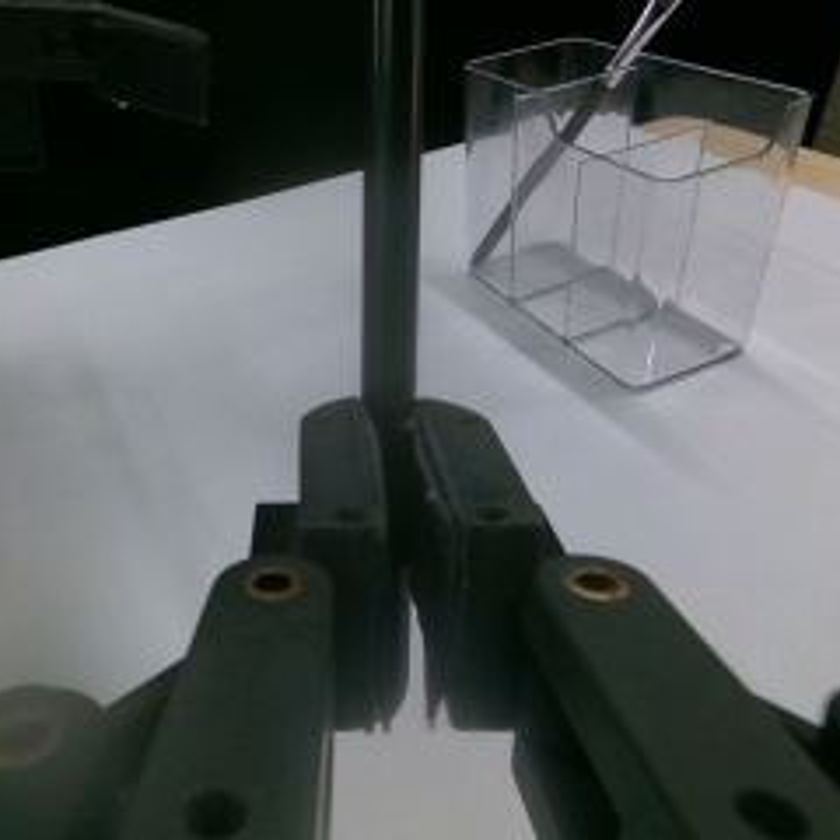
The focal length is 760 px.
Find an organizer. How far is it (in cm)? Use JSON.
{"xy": [631, 211], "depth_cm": 25.7}
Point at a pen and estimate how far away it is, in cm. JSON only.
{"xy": [386, 211], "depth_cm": 8.2}
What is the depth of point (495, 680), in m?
0.076
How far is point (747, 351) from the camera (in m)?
0.306
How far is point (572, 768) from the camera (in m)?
0.064
